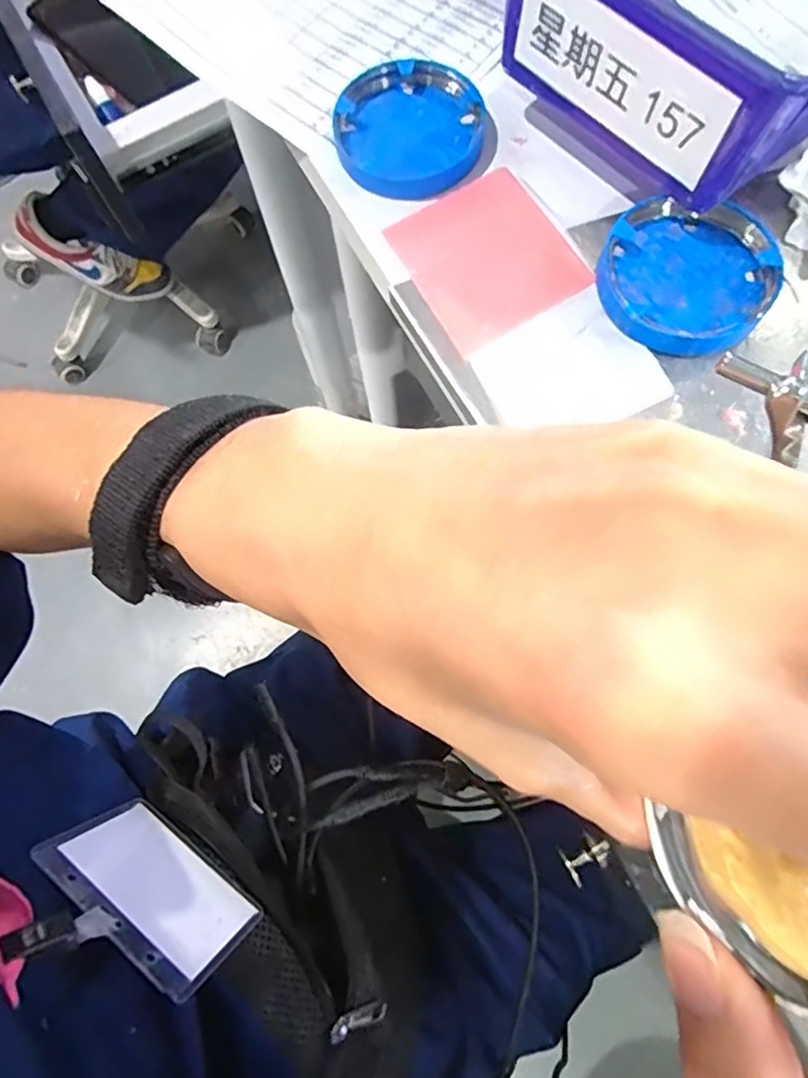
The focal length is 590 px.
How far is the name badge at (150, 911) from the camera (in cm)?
31.5
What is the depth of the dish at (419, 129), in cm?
31.3
